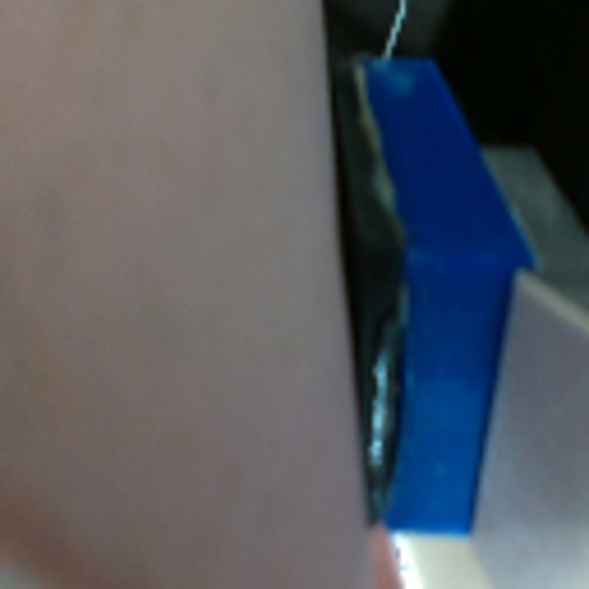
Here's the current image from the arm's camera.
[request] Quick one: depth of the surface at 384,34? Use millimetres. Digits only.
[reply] 586
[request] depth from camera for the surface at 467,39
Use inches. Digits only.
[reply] 23.7
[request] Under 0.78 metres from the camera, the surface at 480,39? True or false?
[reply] true
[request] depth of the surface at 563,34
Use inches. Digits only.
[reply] 24.2
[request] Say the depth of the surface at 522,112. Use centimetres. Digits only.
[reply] 63.3
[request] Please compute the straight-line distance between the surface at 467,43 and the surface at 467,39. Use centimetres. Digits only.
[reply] 0.4
